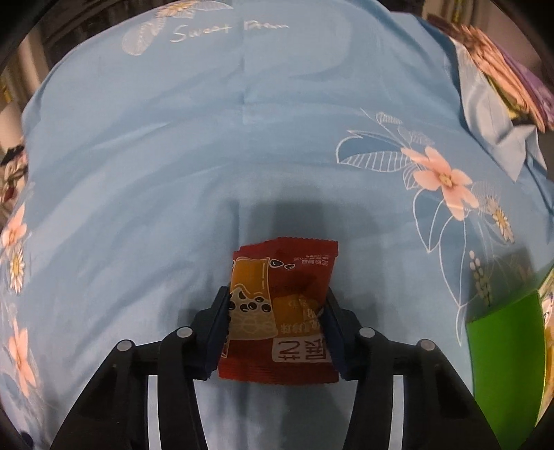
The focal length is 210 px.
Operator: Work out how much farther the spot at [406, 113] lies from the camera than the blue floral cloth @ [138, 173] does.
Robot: 7.0 cm
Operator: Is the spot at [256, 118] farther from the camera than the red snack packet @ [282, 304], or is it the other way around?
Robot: the spot at [256, 118]
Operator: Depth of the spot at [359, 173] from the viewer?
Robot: 16.7 cm
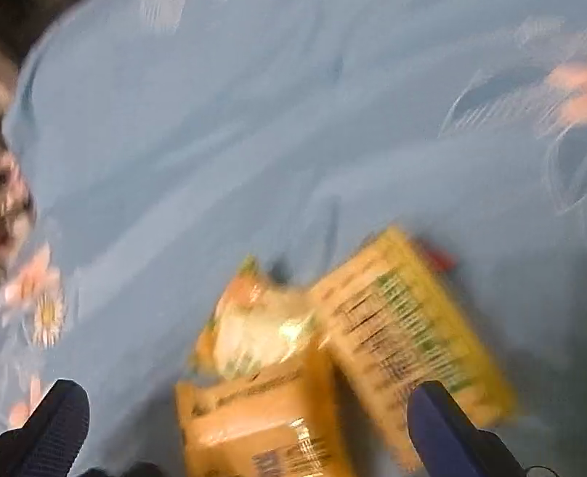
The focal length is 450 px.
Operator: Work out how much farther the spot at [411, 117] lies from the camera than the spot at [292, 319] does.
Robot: 9.0 cm
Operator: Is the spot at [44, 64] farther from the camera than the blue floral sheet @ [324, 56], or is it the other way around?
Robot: the spot at [44, 64]
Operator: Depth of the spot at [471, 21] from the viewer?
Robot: 34.0 cm
